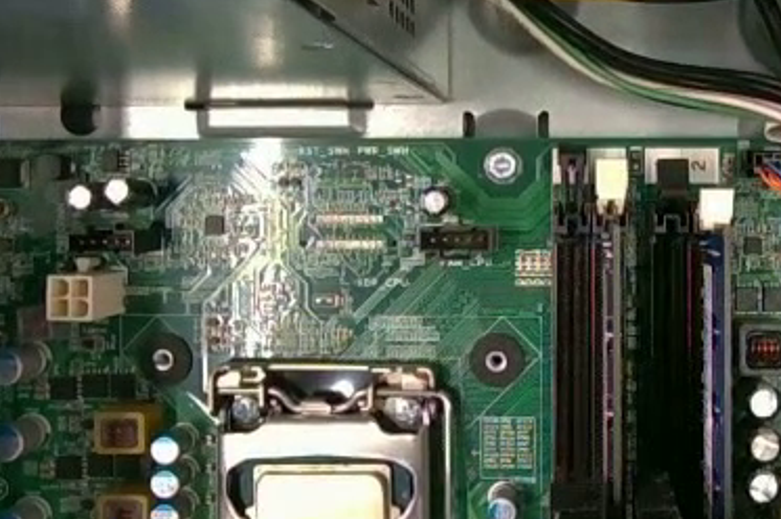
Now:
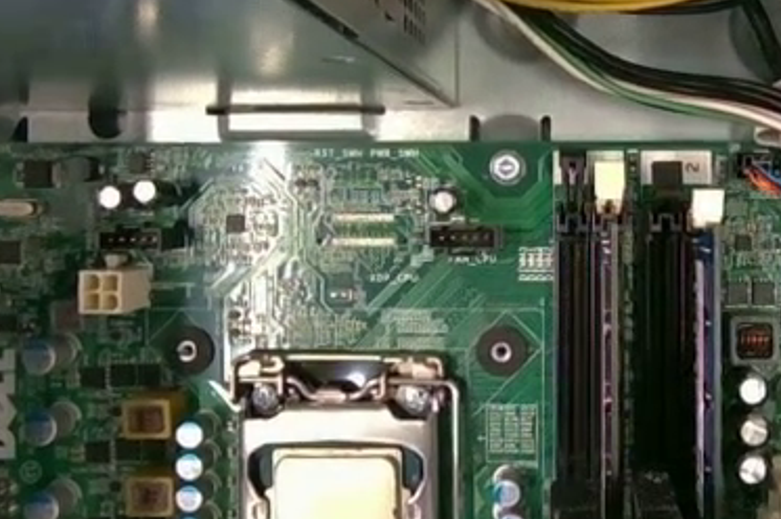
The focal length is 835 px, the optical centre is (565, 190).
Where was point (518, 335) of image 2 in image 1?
[514, 344]
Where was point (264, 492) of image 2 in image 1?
[245, 511]
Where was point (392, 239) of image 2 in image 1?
[381, 242]
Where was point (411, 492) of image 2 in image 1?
[400, 510]
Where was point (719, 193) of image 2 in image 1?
[728, 193]
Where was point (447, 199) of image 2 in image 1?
[438, 199]
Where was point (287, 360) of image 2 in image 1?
[269, 370]
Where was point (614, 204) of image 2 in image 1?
[616, 204]
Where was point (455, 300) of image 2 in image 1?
[447, 306]
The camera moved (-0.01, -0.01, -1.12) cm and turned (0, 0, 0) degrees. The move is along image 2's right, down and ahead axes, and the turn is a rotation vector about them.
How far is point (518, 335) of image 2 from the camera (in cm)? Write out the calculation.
Same point in image 1: (514, 344)
Lens distortion: small
Corrected for the turn = (514, 344) rotated by (0, 0, 0) degrees = (514, 344)
Shift in y = 344 - 335 = 9 px, too small to triangulate
Depth by eye: about 19.4 cm
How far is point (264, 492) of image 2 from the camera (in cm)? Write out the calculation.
Same point in image 1: (245, 511)
Lens distortion: small
Corrected for the turn = (245, 511) rotated by (0, 0, 0) degrees = (245, 511)
Shift in x = 245 - 264 = -19 px
Pixels from centre = 245 - 565 = -320 px
Depth = (focal length * move right - pixels from centre * move ahead) / shift = (835 * (-0.01) - (-320) * (-1.12)) / (-19) = (-8.35 - 358.4) / (-19) = -366.75 / (-19) = 19.3 cm
